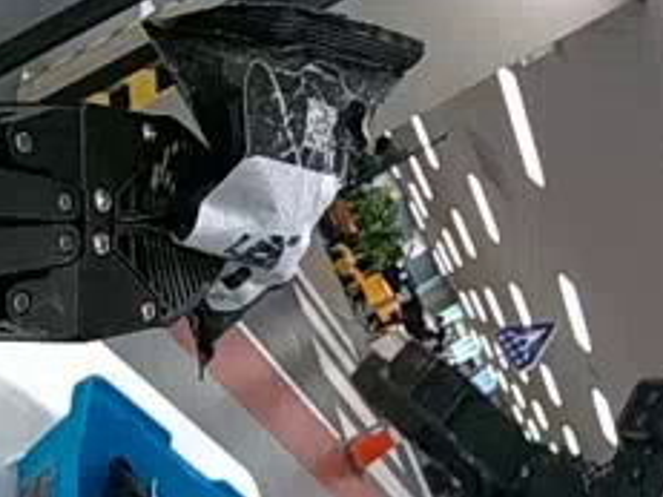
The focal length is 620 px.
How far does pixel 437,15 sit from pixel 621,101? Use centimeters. Straight line: 142.4 centimeters.
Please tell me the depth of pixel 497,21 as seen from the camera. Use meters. Estimated at 2.539 meters.
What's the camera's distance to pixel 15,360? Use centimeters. I'd say 59.2 centimeters.
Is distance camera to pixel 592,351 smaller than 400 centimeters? No
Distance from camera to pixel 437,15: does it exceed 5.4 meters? No
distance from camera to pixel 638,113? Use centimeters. The depth is 314.0 centimeters.
